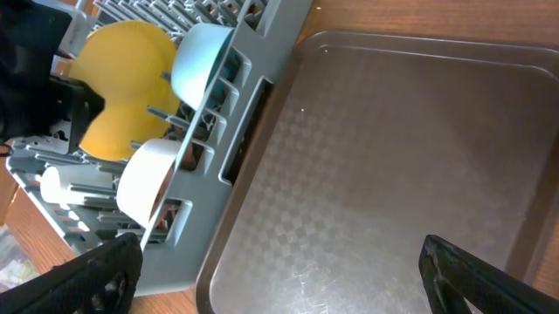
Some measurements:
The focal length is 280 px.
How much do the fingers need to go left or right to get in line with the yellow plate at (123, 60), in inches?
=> left: 6.8 inches
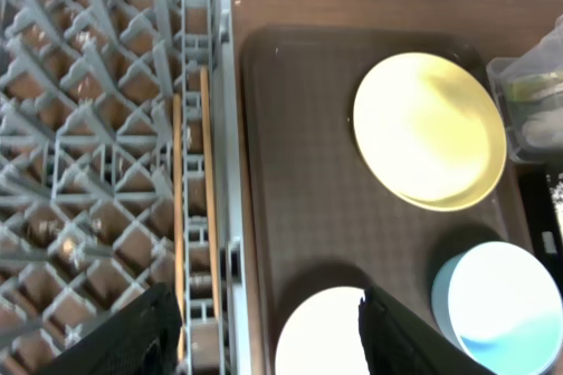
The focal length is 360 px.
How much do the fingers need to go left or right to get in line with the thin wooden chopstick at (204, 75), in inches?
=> left: 2.6 inches
